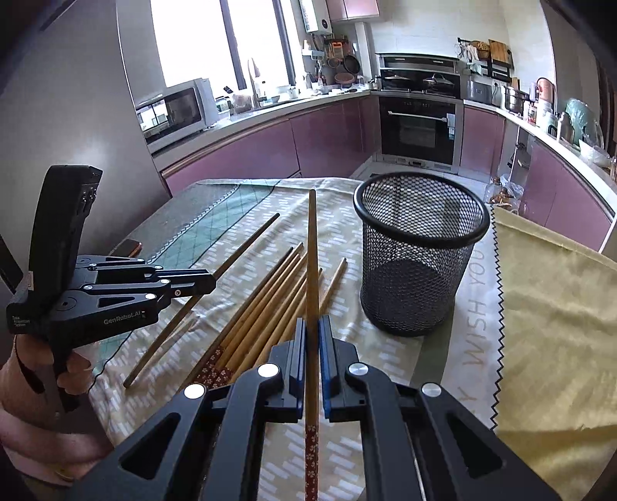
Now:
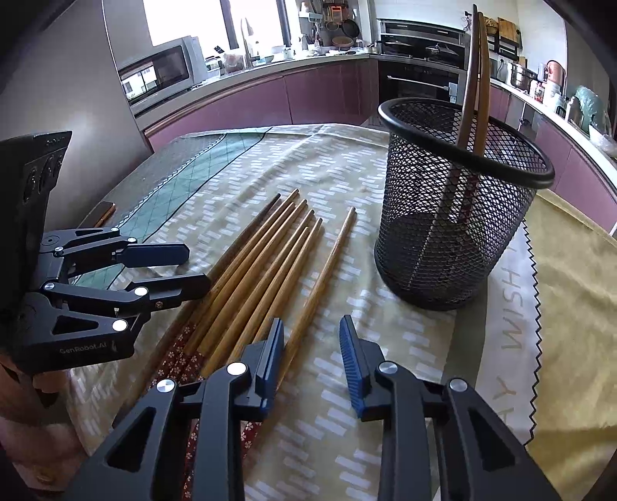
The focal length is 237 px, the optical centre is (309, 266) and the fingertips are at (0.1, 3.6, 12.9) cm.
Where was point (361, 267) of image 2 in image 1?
[350, 305]
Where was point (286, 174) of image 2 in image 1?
[293, 228]
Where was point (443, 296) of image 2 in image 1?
[412, 325]
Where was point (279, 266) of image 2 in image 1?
[288, 306]
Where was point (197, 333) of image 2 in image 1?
[226, 354]
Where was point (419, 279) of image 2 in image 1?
[392, 313]
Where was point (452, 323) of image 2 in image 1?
[419, 346]
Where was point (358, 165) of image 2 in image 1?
[352, 218]
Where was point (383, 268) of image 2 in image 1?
[365, 305]
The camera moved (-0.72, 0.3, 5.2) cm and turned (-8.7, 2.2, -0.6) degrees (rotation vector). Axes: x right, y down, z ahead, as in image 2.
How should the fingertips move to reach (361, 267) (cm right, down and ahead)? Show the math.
Match in image 1: (350, 305)
Lens distortion: small
Corrected for the turn = (350, 305) rotated by (8.7, -2.2, 0.6) degrees = (340, 269)
Disparity in x = 340 − 361 = -21 px
Pixels from centre = 340 − 309 = 31 px
Depth = (focal length × move right − pixels from centre × move ahead) ÷ disparity = (237 × (-0.72) − 31 × 5.2) ÷ (-21) = (-170.64 − 161.2) ÷ (-21) = -331.84 ÷ (-21) = 15.8 cm
Right of the camera = (x − centre x) × depth ÷ focal length = (361 − 309) × 15.8 ÷ 237 = 3.5 cm
Down from the camera = (y − centre y) × depth ÷ focal length = (267 − 266) × 15.8 ÷ 237 = 0.1 cm
From the fingertips = (right, down, depth) − fingertips = (3.5, 0.1, 15.8) − (0.1, 3.6, 12.9) = (3.4, -3.5, 2.9) cm
Would closing now pinch that exact spot? no
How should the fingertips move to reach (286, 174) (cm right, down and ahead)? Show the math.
Match in image 1: (293, 228)
Lens distortion: too large to triangulate
Depth by eye ≈ 23.4 cm
Right of the camera ≈ -2.4 cm
Down from the camera ≈ -9.6 cm
From the fingertips = (right, down, depth) − fingertips = (-2.4, -9.6, 23.4) − (0.1, 3.6, 12.9) = (-2.5, -13.2, 10.5) cm
Would closing now pinch that exact spot? no
